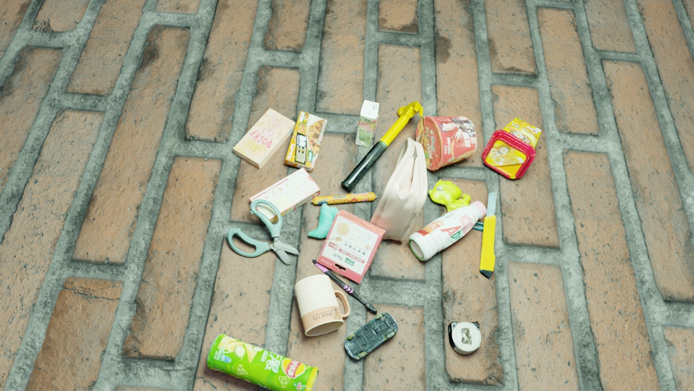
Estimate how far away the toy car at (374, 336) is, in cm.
105.0
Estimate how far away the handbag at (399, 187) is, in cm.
115.3
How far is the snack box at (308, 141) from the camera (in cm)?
127.1
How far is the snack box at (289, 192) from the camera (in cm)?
120.2
